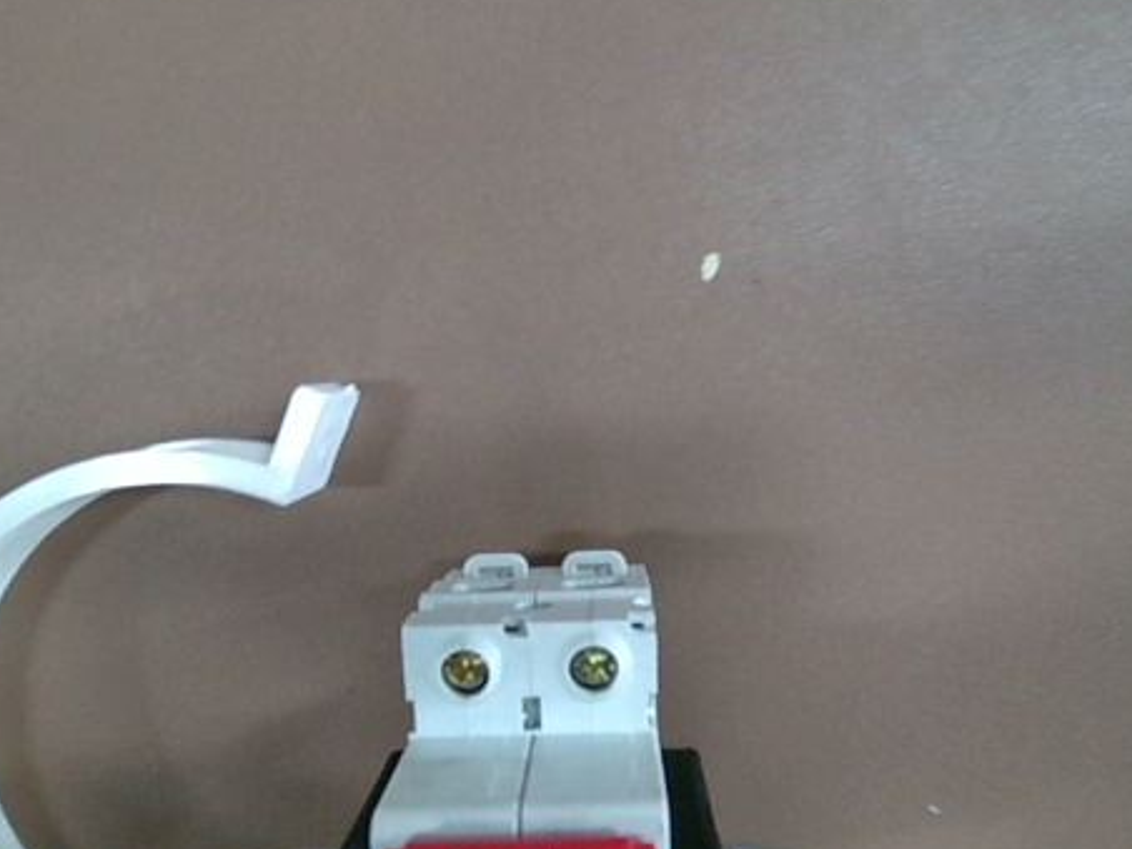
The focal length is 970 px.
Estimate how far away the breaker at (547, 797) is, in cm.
12.5
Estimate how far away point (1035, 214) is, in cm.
17.7
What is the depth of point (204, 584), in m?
0.192
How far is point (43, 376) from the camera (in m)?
0.189
